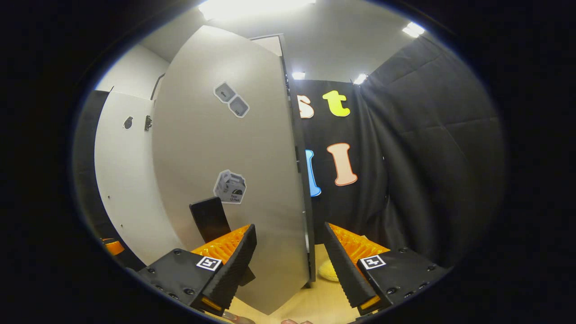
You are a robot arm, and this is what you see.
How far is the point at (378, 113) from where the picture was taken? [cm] 83.1 centimeters
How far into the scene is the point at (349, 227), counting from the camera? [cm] 85.5 centimeters
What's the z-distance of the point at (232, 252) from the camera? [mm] 85 millimeters
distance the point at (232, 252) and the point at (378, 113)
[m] 1.144 meters
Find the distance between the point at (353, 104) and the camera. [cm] 100.1 centimeters
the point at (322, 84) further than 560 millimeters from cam yep
